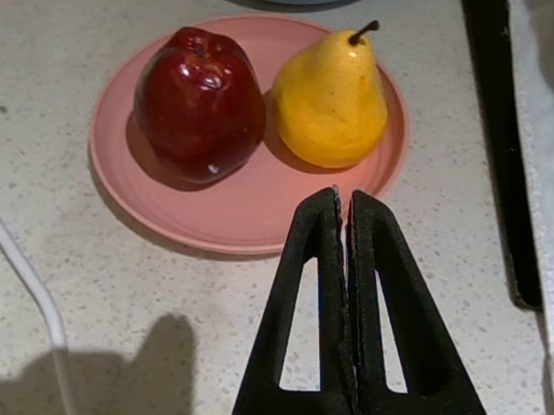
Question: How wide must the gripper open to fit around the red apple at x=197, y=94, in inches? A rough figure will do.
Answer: 3 inches

